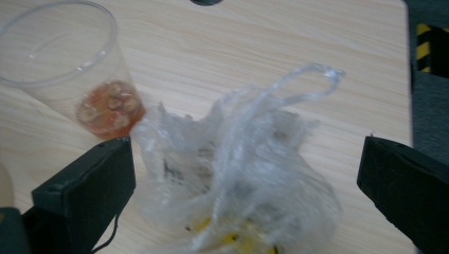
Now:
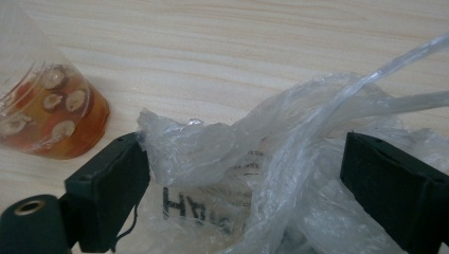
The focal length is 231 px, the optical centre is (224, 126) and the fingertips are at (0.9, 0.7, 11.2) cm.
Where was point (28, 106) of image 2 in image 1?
[98, 104]
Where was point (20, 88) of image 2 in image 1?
[93, 92]
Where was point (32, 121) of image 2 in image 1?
[100, 114]
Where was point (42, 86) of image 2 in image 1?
[107, 92]
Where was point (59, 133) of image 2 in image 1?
[119, 124]
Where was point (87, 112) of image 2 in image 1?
[137, 113]
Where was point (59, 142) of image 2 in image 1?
[119, 129]
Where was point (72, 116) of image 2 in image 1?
[127, 115]
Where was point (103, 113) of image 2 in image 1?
[142, 114]
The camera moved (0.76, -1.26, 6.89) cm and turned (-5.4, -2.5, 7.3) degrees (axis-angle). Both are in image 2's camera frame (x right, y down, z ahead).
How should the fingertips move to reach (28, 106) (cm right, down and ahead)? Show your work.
In image 1: (98, 104)
Lens distortion: small
Without the rotation = (98, 104) rotated by (5.4, 2.5, -7.3) degrees = (106, 98)
Shift in x = 106 − 28 = 78 px
Pixels from centre = 106 − 224 = -118 px
Depth = (focal length × move right − pixels from centre × move ahead) / shift = (231 × 0.76 − (-118) × 6.89) / 78 = (175.56 − (-813.02)) / 78 = 988.58 / 78 = 12.7 cm
Right of the camera = (x − centre x) × depth / focal length = (28 − 224) × 12.7 / 231 = -10.8 cm
Down from the camera = (y − centre y) × depth / focal length = (106 − 126) × 12.7 / 231 = -1.1 cm
Offset = (right, down, depth) − fingertips = (-10.8, -1.1, 12.7) − (0.9, 0.7, 11.2) = (-11.7, -1.8, 1.5) cm
Is that point where the fingertips would close? no
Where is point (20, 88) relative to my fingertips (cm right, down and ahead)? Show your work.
In image 1: (93, 92)
Lens distortion: small
Without the rotation = (93, 92) rotated by (5.4, 2.5, -7.3) degrees = (100, 87)
Shift in x = 100 − 20 = 80 px
Pixels from centre = 100 − 224 = -124 px
Depth = (focal length × move right − pixels from centre × move ahead) / shift = (231 × 0.76 − (-124) × 6.89) / 80 = (175.56 − (-854.36)) / 80 = 1029.92 / 80 = 12.9 cm
Right of the camera = (x − centre x) × depth / focal length = (20 − 224) × 12.9 / 231 = -11.4 cm
Down from the camera = (y − centre y) × depth / focal length = (88 − 126) × 12.9 / 231 = -2.1 cm
Offset = (right, down, depth) − fingertips = (-11.4, -2.1, 12.9) − (0.9, 0.7, 11.2) = (-12.3, -2.8, 1.7) cm
Is that point where the fingertips would close? no
